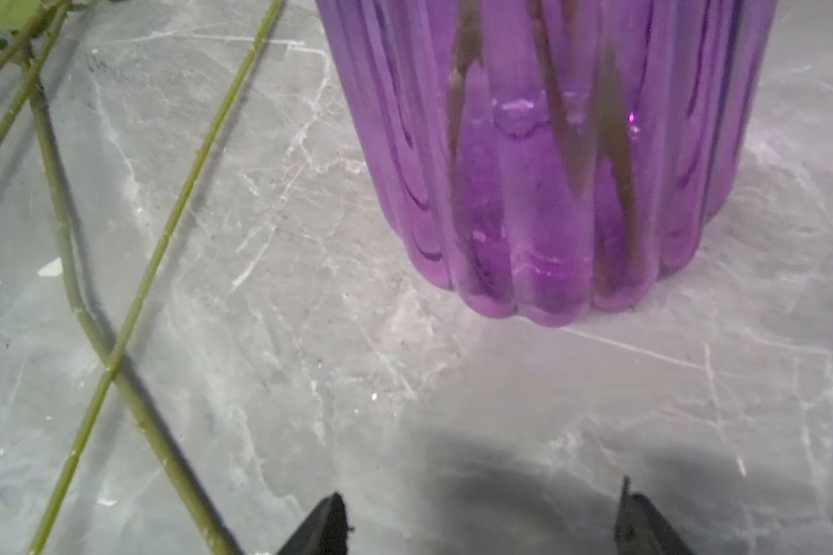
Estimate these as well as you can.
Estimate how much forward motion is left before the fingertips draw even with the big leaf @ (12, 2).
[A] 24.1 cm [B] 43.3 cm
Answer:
[A] 24.1 cm
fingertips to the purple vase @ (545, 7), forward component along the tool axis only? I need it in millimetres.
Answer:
14 mm.
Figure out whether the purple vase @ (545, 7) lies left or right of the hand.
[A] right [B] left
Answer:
[A] right
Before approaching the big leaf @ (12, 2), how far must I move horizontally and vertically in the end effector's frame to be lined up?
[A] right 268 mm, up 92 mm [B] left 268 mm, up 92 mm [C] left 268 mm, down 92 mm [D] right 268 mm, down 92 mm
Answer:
[B] left 268 mm, up 92 mm
